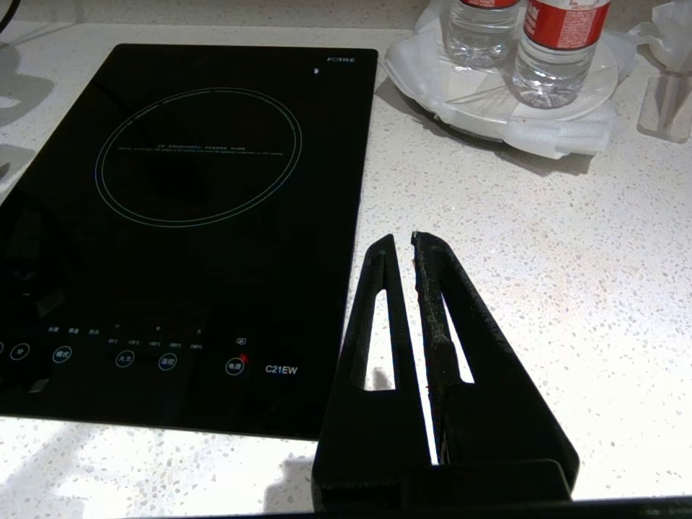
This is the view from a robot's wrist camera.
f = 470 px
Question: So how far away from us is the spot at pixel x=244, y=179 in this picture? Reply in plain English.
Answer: Somewhere near 41.7 centimetres.

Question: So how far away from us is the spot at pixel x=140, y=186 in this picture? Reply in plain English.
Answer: Somewhere near 42.0 centimetres.

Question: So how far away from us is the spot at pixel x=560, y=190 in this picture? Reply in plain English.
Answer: Somewhere near 39.3 centimetres.

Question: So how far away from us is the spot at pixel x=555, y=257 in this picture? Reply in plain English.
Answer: Somewhere near 35.4 centimetres.

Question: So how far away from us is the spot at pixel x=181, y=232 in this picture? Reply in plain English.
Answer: Somewhere near 38.5 centimetres.

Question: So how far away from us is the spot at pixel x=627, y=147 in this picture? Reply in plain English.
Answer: Somewhere near 42.0 centimetres.

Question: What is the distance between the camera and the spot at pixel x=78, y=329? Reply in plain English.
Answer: The depth is 34.0 centimetres.

